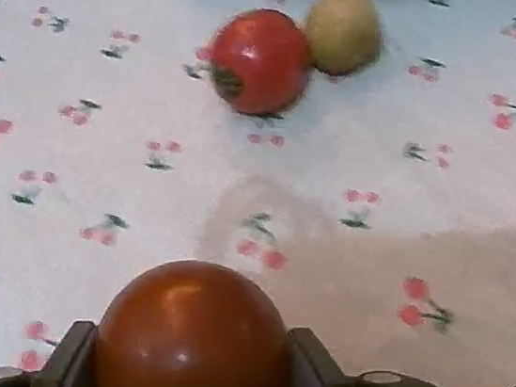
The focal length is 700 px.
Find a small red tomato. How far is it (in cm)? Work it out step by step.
Location: (262, 54)
Opposite edges: (251, 11), (270, 112)
Size in pixels = sqrt((270 - 251)^2 + (112 - 11)^2) = 103 px
True size ≈ 3.1 cm
Distance from the camera = focal length * true size / size in pixels = 700 * 3.1 / 103 = 21.1 cm
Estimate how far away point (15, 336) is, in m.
0.18
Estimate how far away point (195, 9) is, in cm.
24.5
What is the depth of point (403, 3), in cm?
23.3
